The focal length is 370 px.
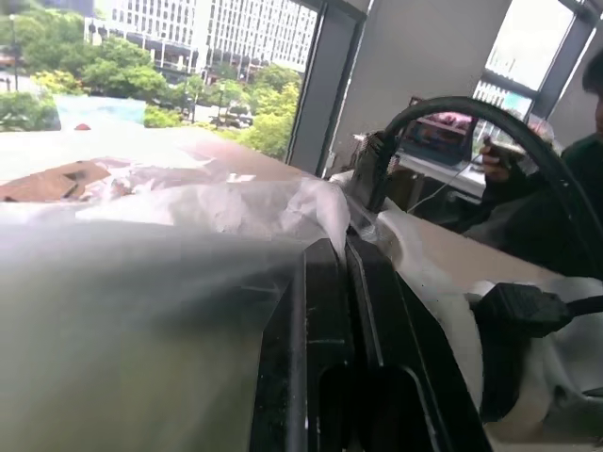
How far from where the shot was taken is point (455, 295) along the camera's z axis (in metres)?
0.104

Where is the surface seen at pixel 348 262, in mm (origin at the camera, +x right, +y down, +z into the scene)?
(10, 8, 84)

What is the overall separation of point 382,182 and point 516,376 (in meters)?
0.096

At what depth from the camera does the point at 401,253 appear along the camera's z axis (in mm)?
103

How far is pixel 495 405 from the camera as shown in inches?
5.61

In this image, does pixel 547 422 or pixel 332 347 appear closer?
pixel 332 347

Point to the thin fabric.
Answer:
(142,312)

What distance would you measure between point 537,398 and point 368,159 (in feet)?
0.373

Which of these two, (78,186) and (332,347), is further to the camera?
(78,186)

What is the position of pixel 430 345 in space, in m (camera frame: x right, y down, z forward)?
(0.022, 0.020, 0.063)

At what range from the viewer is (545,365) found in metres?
0.144

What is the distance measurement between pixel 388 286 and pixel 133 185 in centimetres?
40.5

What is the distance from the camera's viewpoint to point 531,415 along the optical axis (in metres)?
0.143

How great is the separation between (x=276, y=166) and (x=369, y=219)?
0.638m

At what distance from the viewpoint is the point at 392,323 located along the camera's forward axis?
6.4 cm

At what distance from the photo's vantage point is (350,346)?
61 millimetres

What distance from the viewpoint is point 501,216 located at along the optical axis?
0.912 meters

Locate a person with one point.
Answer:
(589, 164)

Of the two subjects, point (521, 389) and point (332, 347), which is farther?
point (521, 389)
